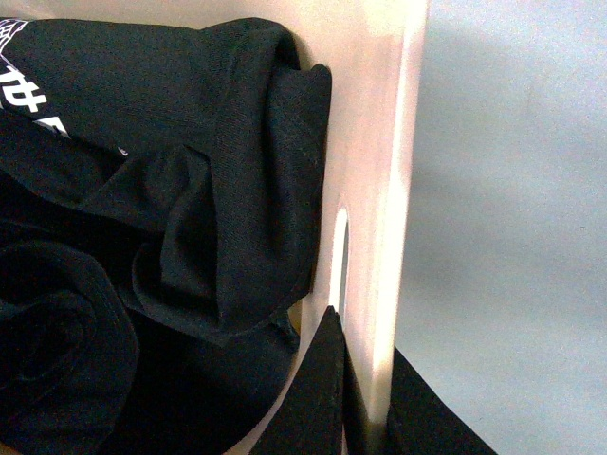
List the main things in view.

black cloth, pale bin, grey surface, black gripper fingers

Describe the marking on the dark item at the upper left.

white printed lettering or graphics

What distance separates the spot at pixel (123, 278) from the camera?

7.4 inches.

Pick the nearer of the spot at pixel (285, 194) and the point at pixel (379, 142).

The point at pixel (379, 142).

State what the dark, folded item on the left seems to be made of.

fabric

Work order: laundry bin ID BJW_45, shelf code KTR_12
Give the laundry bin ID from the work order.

BJW_45

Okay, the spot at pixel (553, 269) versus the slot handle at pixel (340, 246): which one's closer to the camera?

The slot handle at pixel (340, 246).

